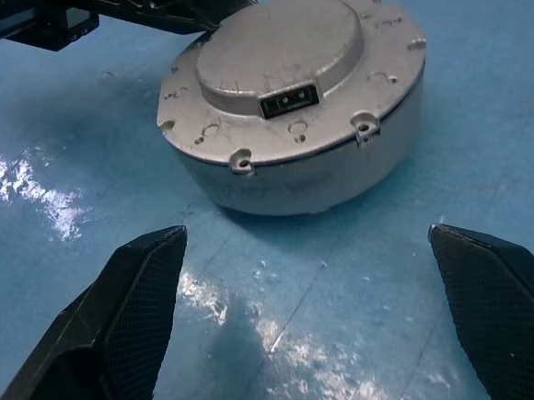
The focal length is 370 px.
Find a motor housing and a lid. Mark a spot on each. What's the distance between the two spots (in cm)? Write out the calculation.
Motor housing: pixel (299, 165), depth ≈ 10.2 cm
Lid: pixel (281, 53), depth ≈ 11.5 cm
Difference in the image plane ≈ 3.7 cm
Depth difference = 11.5 − 10.2 = 1.3 cm
Total distance = √(difference in the image plane² + depth difference²) = √(3.7² + 1.3²) = 3.9 cm
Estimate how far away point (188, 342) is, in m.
0.120
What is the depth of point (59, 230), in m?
0.162
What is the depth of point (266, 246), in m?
0.133
